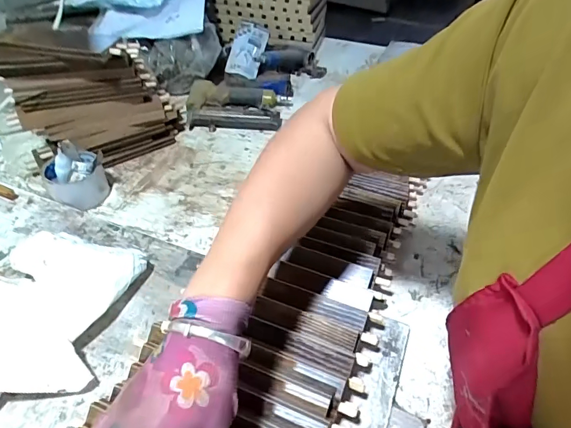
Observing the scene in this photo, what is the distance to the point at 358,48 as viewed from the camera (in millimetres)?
1050

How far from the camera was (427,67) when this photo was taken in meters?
0.266

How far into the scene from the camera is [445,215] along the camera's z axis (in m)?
0.632

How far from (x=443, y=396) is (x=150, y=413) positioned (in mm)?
311

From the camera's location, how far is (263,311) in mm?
432

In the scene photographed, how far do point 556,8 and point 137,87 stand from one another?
2.087ft

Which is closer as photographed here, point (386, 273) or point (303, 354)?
point (303, 354)

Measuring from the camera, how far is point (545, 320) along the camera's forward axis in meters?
0.210

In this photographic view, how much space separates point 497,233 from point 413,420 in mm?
250

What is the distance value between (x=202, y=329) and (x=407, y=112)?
202 mm

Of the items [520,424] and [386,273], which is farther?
[386,273]

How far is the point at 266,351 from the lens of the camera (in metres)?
0.392

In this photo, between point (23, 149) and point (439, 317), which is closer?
point (439, 317)

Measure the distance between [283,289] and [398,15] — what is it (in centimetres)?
213.5

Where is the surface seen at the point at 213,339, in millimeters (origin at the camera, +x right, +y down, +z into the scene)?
(-48, 84, 280)

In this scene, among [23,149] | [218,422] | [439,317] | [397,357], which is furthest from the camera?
[23,149]

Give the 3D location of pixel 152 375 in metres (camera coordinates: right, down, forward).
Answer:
(-0.087, 0.105, 0.272)

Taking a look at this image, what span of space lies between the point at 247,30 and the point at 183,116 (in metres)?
0.269

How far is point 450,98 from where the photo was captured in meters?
0.252

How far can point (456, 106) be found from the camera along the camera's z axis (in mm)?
253

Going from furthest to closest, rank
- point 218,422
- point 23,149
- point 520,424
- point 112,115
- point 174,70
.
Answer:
point 174,70 → point 23,149 → point 112,115 → point 218,422 → point 520,424

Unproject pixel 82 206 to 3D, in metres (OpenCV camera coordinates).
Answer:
(-0.312, -0.012, 0.639)

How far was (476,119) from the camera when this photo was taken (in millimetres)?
253
